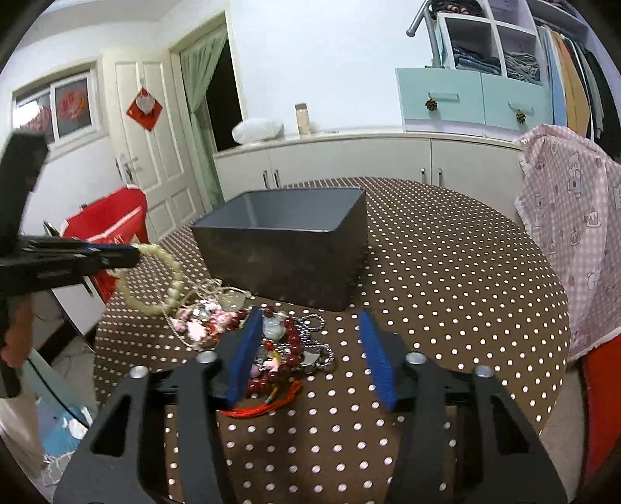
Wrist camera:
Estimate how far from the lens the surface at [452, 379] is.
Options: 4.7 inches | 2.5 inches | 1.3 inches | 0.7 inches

2.5 inches

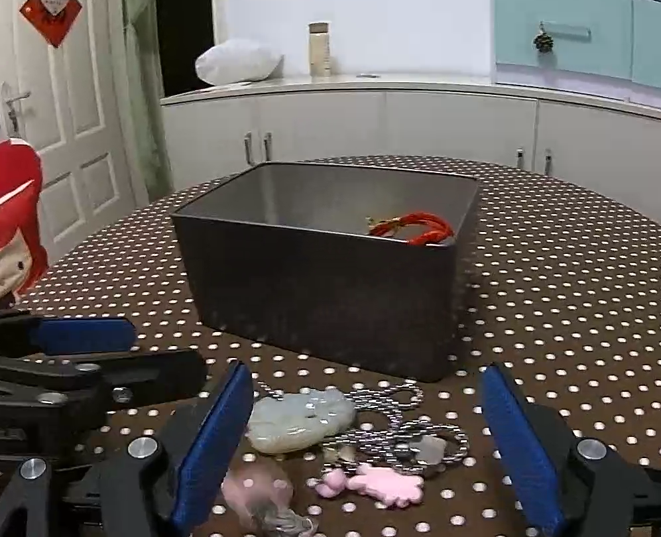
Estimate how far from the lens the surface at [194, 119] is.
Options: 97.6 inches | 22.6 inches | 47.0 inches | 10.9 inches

47.0 inches

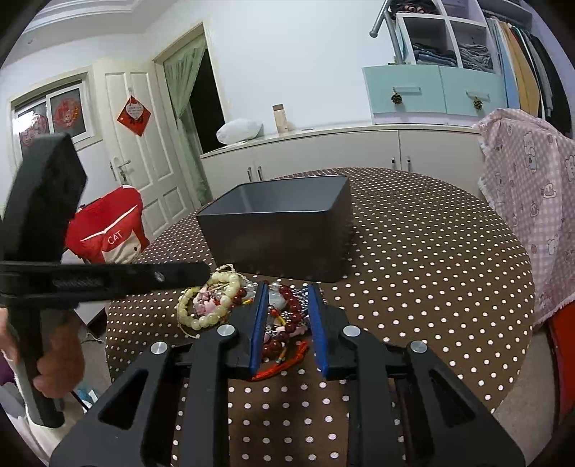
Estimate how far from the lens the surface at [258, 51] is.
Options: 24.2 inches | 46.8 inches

46.8 inches

